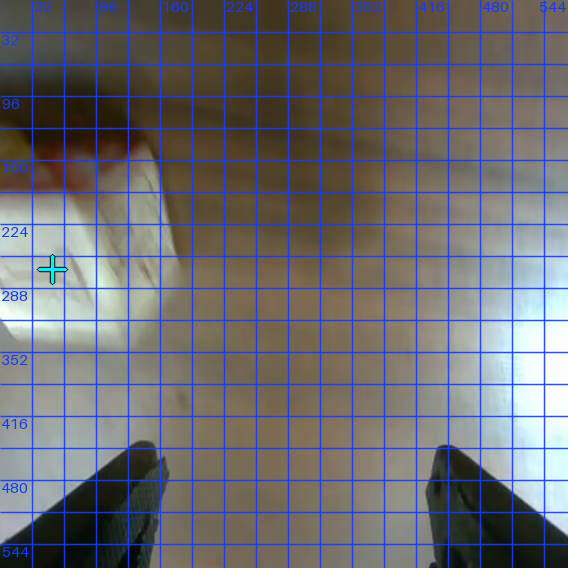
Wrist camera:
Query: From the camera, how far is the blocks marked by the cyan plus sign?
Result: About 101 millimetres.
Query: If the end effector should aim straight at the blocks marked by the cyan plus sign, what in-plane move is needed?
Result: Left 47 millimetres, up 32 millimetres.
